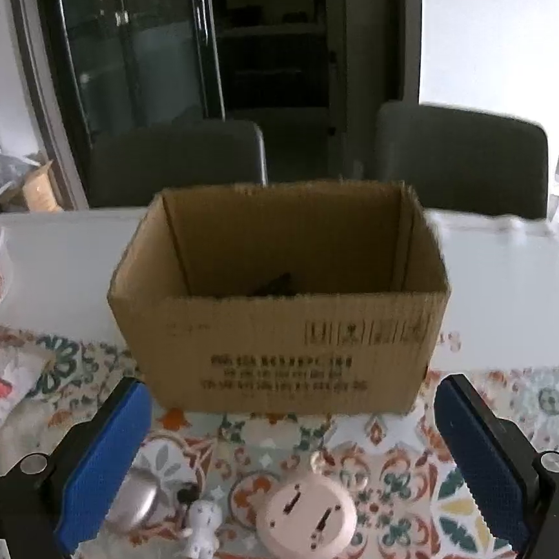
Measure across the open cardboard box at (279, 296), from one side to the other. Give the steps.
Actual size ≈ 20.3 cm
Edge pixels: (279, 184), (279, 415)
Apparent size = 415 − 184 = 231 px
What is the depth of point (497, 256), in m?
0.497
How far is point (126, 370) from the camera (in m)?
0.389
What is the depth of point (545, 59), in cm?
102.7
